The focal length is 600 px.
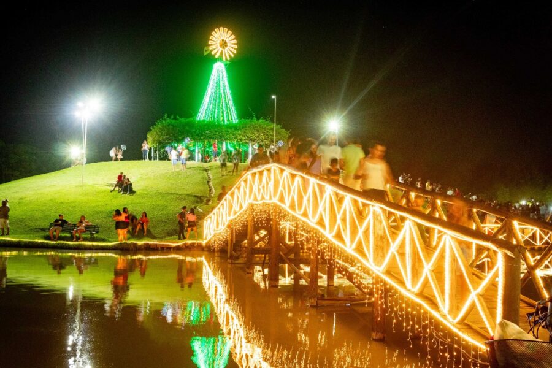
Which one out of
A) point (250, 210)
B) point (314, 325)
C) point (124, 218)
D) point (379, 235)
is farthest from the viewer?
point (124, 218)

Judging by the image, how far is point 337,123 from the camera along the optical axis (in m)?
41.4

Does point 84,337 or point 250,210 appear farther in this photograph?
point 250,210

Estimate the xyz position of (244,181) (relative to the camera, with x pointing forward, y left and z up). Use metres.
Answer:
(19.91, 1.05, 0.07)

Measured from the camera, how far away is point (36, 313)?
38.9 feet

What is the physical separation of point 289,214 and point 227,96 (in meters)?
47.6

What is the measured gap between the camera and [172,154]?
160 feet

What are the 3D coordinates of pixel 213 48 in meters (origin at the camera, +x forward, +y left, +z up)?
(57.22, 5.94, 12.96)

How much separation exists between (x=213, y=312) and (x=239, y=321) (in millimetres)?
964

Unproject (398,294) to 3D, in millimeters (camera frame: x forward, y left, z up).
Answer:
(10648, -2183, -1965)

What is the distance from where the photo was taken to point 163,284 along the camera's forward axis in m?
16.1

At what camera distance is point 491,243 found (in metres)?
5.95

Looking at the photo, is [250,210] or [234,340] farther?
[250,210]

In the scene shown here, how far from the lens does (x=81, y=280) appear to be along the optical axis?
1644cm

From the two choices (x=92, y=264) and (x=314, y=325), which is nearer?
(x=314, y=325)

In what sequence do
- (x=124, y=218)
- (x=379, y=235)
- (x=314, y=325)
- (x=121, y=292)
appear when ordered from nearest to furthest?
(x=379, y=235)
(x=314, y=325)
(x=121, y=292)
(x=124, y=218)

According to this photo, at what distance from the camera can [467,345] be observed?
890 cm

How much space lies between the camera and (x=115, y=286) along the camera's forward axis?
15.6m

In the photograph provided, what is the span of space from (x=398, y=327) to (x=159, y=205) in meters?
25.8

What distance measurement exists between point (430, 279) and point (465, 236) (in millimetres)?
1012

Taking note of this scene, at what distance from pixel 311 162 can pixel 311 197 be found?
1.80 m

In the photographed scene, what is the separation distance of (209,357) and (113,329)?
104 inches

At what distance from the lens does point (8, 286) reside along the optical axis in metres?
15.2
